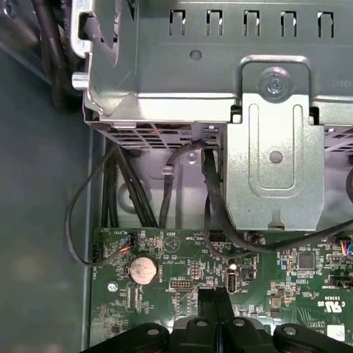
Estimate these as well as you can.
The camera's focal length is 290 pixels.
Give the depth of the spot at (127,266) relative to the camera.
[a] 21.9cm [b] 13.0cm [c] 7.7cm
[a]
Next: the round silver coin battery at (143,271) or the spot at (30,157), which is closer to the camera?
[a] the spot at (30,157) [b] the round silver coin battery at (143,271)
[a]
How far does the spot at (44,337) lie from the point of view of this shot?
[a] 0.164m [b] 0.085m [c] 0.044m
[a]
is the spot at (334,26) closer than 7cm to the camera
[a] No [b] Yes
[a]
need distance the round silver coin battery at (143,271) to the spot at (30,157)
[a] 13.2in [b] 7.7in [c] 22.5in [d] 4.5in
[d]
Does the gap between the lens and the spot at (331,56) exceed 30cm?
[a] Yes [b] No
[b]
